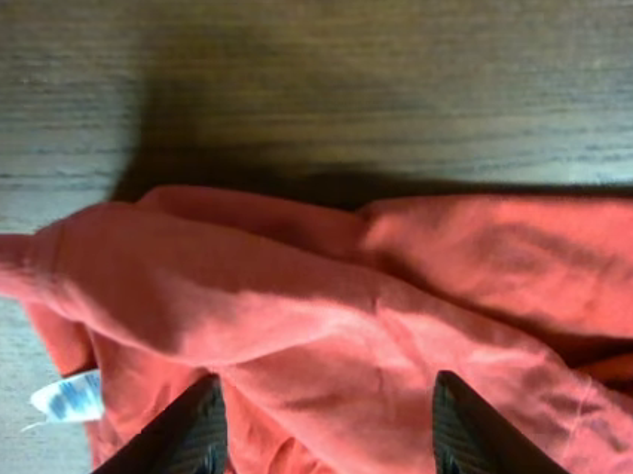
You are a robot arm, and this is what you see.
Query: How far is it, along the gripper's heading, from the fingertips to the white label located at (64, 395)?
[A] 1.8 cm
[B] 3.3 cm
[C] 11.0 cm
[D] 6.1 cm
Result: [D] 6.1 cm
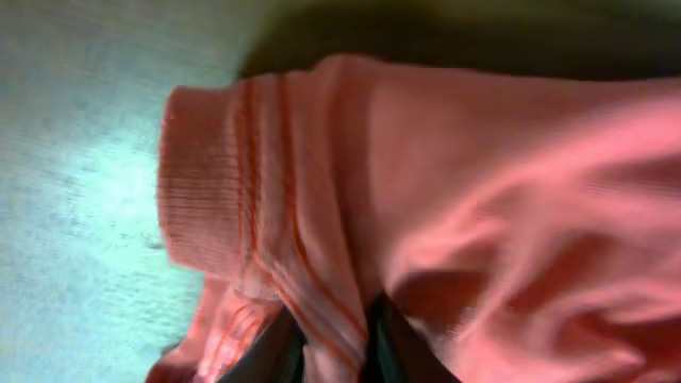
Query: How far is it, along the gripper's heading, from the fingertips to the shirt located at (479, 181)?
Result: 0.7 cm.
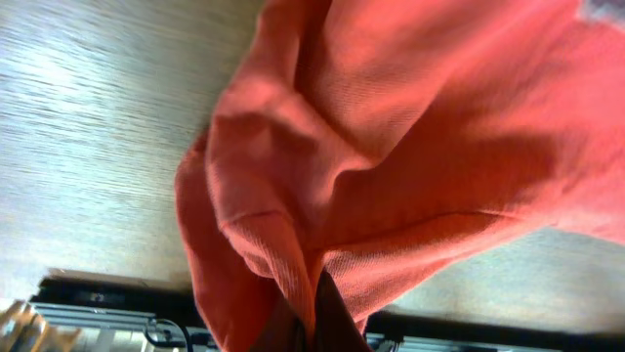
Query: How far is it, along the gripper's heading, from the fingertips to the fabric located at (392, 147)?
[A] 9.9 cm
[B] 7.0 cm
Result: [B] 7.0 cm
